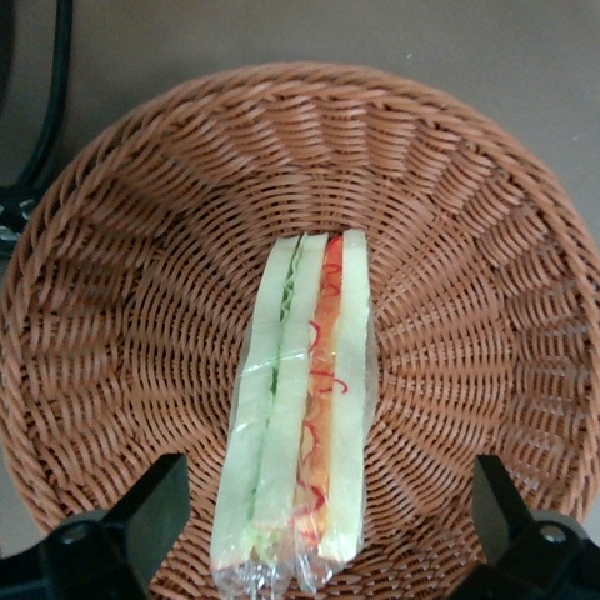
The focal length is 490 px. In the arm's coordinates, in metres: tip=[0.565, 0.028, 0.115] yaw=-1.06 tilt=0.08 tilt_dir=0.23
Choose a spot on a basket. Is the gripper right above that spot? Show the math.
Basket: at (138, 261)
Spot straight below the gripper: (335, 452)
Gap right in the picture ≈ -0.108 m
Gap up in the picture ≈ 0.069 m
Picture right, in the arm's axes = (cos(yaw), sin(yaw)) = (cos(-1.06), sin(-1.06)) = (0.489, -0.872)
Picture up, in the arm's axes = (-sin(yaw), cos(yaw)) = (0.872, 0.489)
Move = gap right · picture right + gap up · picture up = -0.108 · (0.489, -0.872) + 0.069 · (0.872, 0.489) = (0.007, 0.128) m
Target = tip + move = (0.565, 0.028) + (0.007, 0.128) = (0.572, 0.156) m
Length of the move = √(0.007² + 0.128²) = 0.128 m
Lined up (within 0.02 m)? 0.128 ≥ 0.02, so no
